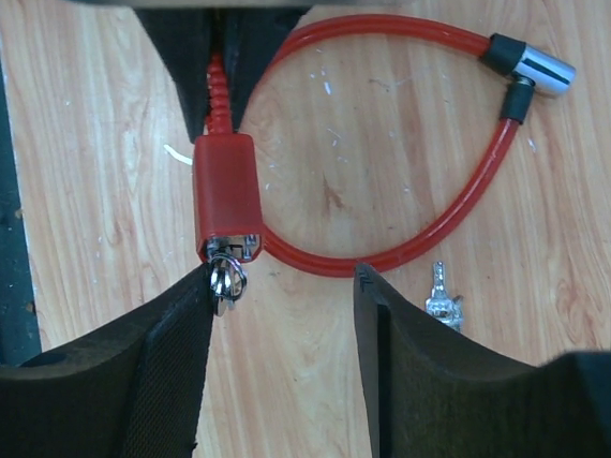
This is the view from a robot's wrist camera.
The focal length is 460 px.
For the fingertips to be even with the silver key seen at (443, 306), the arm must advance eight centimetres.
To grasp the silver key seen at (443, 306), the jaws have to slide right.
